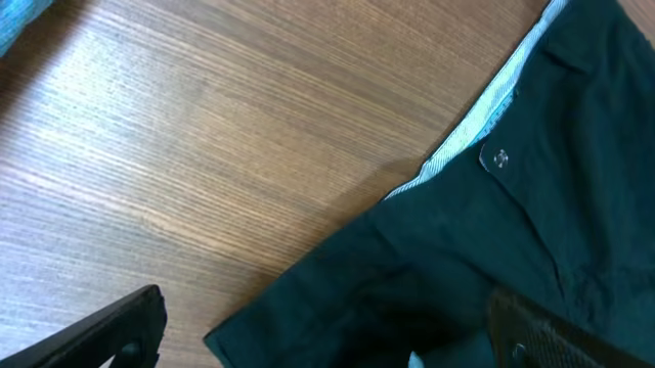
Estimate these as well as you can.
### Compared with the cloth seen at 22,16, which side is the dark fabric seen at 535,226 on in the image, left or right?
right

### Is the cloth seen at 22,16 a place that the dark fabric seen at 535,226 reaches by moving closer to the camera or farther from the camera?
closer

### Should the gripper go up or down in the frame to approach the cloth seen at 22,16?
up

